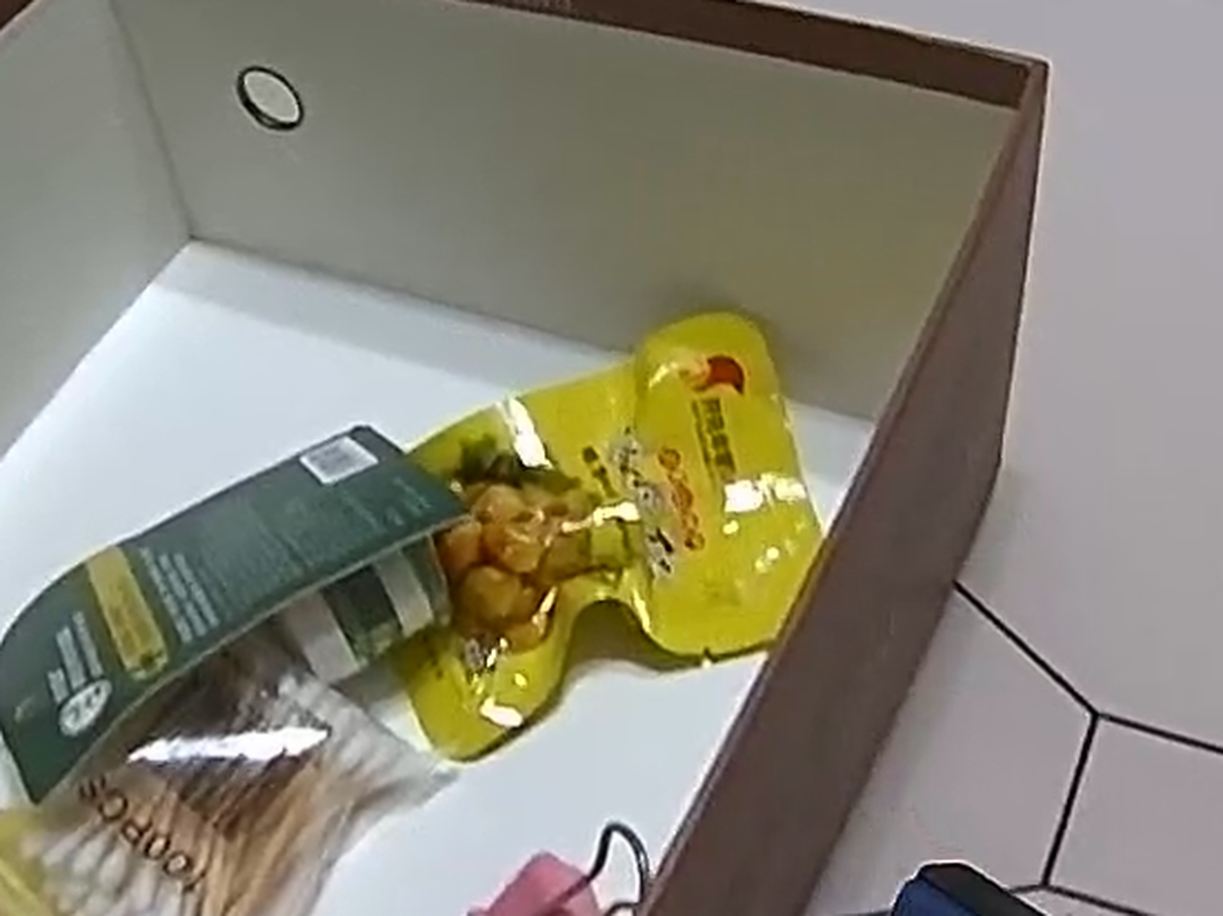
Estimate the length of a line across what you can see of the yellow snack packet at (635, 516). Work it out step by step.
Actual size ≈ 8.6 cm
Edge pixels: (450, 588), (796, 454)
Apparent size = √((796 - 450)² + (588 - 454)²) = 371 px
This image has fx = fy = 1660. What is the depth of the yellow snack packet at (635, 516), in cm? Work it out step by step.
Depth = focal length · actual size / apparent size = 1660 · 8.6 / 371 = 38.5 cm
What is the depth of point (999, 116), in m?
0.313
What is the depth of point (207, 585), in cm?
34.2
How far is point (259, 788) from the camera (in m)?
0.338
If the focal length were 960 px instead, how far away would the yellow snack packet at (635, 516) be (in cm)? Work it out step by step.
Depth = focal length · actual size / apparent size = 960 · 8.6 / 371 = 22.3 cm
